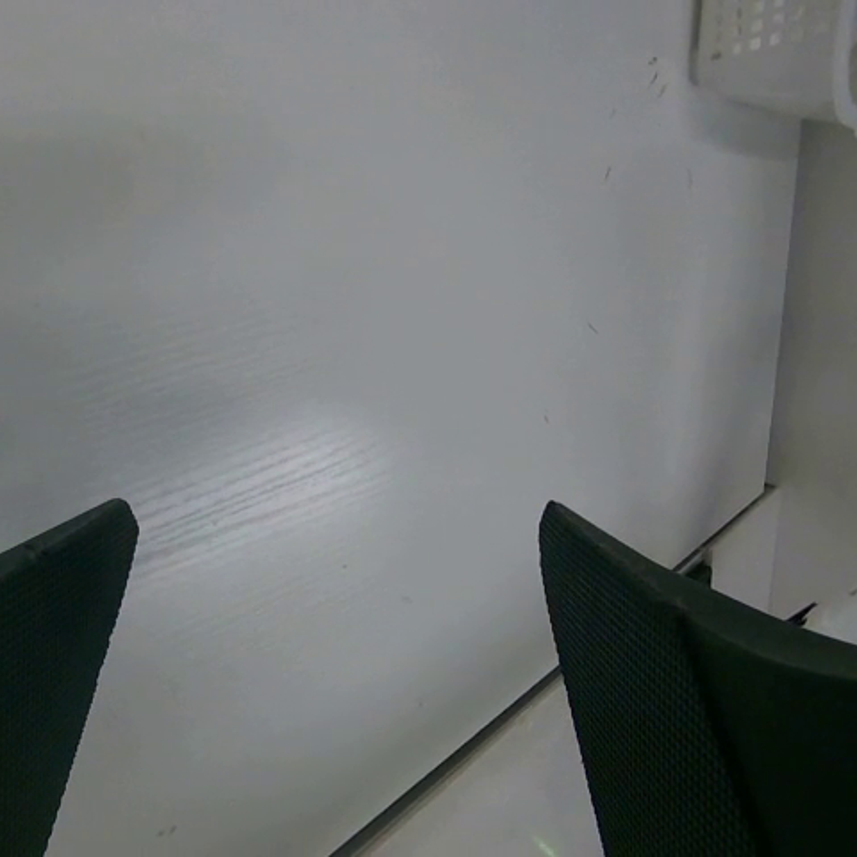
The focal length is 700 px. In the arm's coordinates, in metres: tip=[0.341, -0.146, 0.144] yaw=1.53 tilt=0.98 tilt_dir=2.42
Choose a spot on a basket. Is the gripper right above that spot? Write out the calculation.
Basket: pixel (838, 61)
Spot straight below the gripper: (86, 430)
Offset right in the picture ≈ 0.409 m
Offset up in the picture ≈ 0.184 m
Picture right, in the arm's axes = (cos(yaw), sin(yaw)) = (cos(1.53), sin(1.53)) = (0.041, 0.999)
Picture up, in the arm's axes = (-sin(yaw), cos(yaw)) = (-0.999, 0.041)
Move = offset right × picture right + offset up × picture up = 0.409 × (0.041, 0.999) + 0.184 × (-0.999, 0.041) = (-0.167, 0.416) m
Target = tip + move = (0.341, -0.146) + (-0.167, 0.416) = (0.174, 0.270) m
Length of the move = √((-0.167)² + 0.416²) = 0.448 m
Lined up (within 0.02 m)? 0.448 ≥ 0.02, so no
